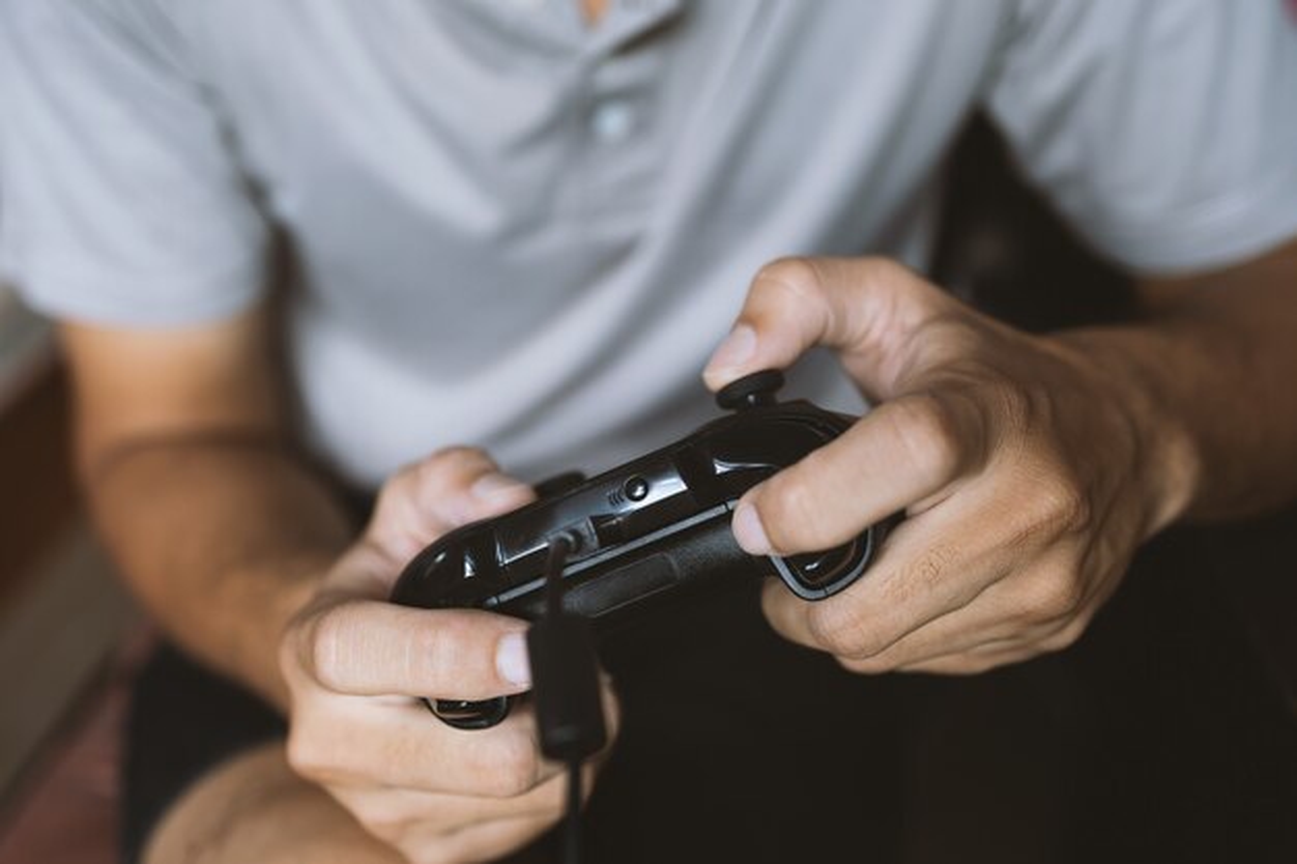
Q1. Can you tell how far the black game controller at (641, 529) is from the camera?
A1. about 52.5 cm

Q2. Can you tell how far the spot at (1163, 369) is from the camera?
A2. about 65.8 cm

Q3. Can you tell how far the spot at (349, 189) is from the camera?
A3. about 72.8 cm

Q4. Can you tell how far the spot at (552, 185) is from the camera?
A4. about 71.7 cm

